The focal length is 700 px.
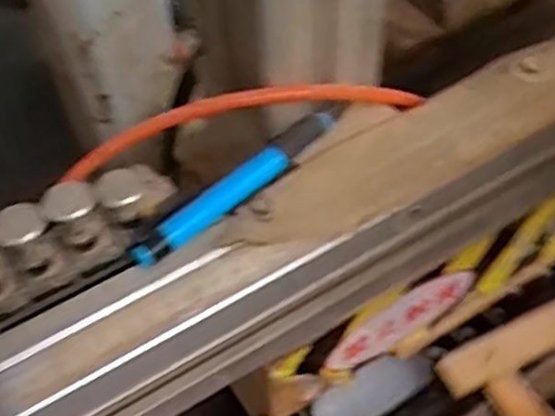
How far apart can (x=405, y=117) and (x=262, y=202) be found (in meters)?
0.083

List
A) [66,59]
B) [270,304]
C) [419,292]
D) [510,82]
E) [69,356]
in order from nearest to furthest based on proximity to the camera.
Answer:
[69,356] → [270,304] → [510,82] → [419,292] → [66,59]

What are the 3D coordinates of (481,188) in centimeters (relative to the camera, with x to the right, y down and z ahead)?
(10.3, -1.0, 35.7)

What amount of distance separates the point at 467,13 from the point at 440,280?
0.418 meters

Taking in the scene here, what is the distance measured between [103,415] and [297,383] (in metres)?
0.119

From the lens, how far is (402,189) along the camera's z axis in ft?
1.026

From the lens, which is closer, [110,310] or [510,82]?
[110,310]

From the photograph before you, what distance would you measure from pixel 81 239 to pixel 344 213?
112 mm

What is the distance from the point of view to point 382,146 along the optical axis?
32.5cm

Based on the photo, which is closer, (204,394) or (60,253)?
(60,253)

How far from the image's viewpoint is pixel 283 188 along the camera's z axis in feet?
1.012

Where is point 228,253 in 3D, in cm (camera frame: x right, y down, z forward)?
(-2.1, 1.9, 29.2)

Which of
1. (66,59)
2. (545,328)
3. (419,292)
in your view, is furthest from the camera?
(66,59)

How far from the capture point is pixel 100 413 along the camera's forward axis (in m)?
0.306

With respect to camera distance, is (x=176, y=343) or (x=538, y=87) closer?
(x=176, y=343)

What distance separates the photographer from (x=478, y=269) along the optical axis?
42.8cm

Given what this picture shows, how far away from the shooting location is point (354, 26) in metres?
0.307

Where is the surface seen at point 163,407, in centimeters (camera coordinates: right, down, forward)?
(-5.3, 9.2, 32.0)

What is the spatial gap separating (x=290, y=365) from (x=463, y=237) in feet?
0.384

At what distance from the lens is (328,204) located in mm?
306

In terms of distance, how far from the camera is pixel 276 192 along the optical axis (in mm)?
307

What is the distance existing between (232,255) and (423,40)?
48.7 centimetres

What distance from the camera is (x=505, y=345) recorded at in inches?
19.97
